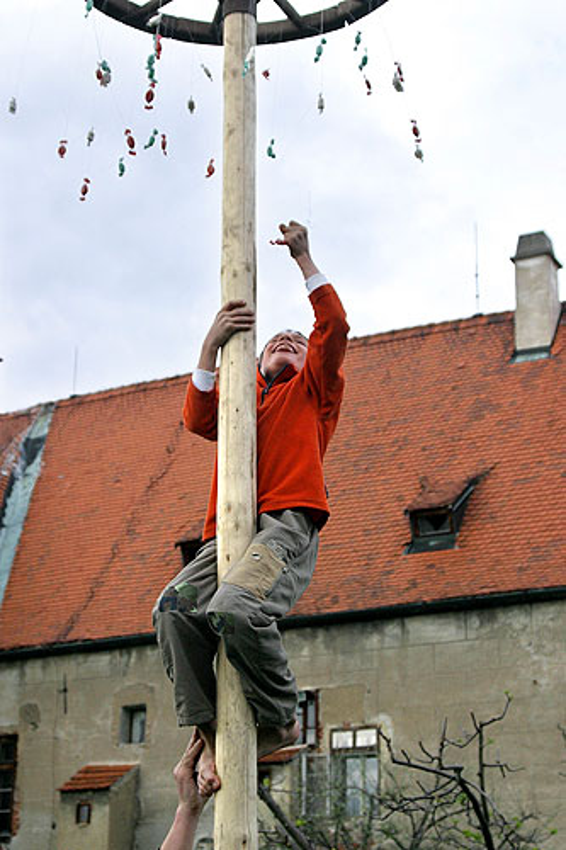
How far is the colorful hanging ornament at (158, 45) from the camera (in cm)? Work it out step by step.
Endpoints: (158, 34), (157, 60)
Actual span: about 10.4 cm
Apparent span = sqrt((158 - 157)^2 + (60 - 34)^2) = 26 px
Focal length: about 1600 px
Depth = focal length * actual span / apparent span = 1600 * 10.4 / 26 = 640.0 cm
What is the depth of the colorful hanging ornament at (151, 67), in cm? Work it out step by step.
Endpoints: (151, 53), (151, 82)
Actual span: about 11.2 cm
Apparent span = 82 - 53 = 29 px
Depth = focal length * actual span / apparent span = 1600 * 11.2 / 29 = 617.9 cm
